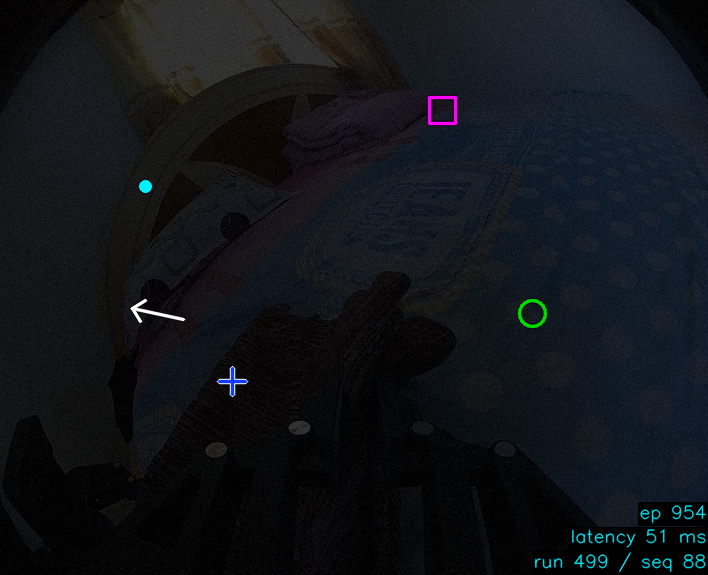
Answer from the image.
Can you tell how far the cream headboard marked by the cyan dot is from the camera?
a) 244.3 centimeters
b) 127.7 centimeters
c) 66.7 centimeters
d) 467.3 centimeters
c
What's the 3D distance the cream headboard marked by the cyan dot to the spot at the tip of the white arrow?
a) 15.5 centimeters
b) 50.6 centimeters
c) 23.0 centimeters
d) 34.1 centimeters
b
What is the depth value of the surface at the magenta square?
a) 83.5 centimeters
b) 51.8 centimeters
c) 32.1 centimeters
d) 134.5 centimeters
a
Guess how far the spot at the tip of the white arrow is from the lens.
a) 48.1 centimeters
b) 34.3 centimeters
a
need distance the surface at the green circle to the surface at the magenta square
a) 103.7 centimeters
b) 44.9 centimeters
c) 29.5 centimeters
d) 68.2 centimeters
a
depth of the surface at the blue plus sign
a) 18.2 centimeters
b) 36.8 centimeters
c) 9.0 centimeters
a
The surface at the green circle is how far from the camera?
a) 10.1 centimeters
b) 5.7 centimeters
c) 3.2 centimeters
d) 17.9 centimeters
d
